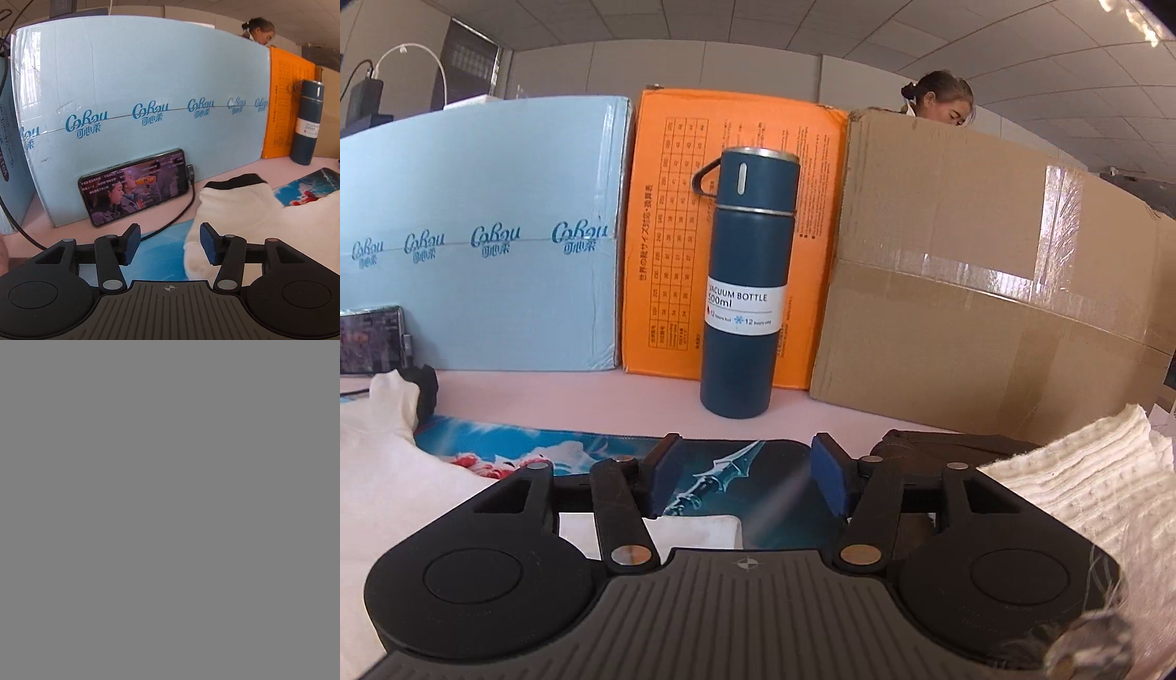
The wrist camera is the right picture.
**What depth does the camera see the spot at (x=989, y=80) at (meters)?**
2.505 m

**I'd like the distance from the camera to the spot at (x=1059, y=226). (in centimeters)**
24.8 cm

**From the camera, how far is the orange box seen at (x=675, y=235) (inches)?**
13.6 in

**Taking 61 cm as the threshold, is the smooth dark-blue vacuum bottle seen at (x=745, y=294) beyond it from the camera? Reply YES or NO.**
NO

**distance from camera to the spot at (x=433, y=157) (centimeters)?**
25.3 cm

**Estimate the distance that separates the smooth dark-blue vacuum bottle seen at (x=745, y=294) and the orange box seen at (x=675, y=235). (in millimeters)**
103 mm

